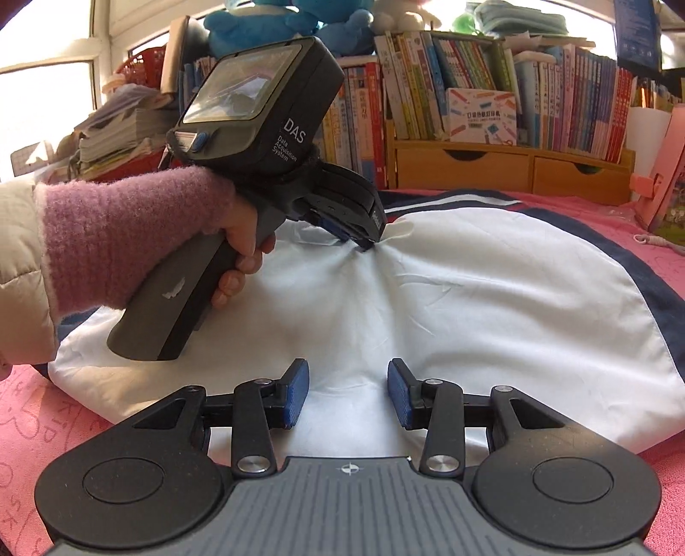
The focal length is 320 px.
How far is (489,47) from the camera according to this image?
40.0 centimetres

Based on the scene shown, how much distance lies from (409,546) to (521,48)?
0.644m

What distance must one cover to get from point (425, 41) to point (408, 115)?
5.82 inches

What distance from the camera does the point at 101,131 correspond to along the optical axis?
0.402 m

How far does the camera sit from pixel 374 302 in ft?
0.592

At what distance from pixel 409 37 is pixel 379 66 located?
0.327 ft

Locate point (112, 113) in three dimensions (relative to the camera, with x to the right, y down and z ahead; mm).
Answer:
(-425, -326, 387)

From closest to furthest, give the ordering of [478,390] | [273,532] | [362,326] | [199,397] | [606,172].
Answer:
[273,532], [199,397], [478,390], [362,326], [606,172]

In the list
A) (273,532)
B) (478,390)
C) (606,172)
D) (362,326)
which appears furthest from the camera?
(606,172)

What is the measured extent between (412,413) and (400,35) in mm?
581

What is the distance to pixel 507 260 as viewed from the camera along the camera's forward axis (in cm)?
17.2

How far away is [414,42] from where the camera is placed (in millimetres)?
412

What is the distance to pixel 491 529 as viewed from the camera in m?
0.036

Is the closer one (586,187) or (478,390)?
(478,390)

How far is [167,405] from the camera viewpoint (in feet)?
0.239

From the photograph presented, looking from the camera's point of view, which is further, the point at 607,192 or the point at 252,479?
the point at 607,192

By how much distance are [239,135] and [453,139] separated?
421mm

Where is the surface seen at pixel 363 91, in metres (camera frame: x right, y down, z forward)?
(0.021, -0.328, 0.442)

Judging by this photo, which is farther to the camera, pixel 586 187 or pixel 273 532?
pixel 586 187

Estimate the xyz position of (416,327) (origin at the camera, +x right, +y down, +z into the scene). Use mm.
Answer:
(34, 16, 160)

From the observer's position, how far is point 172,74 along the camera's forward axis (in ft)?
1.271

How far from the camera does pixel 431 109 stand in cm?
47.3

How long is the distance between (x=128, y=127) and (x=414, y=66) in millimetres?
492
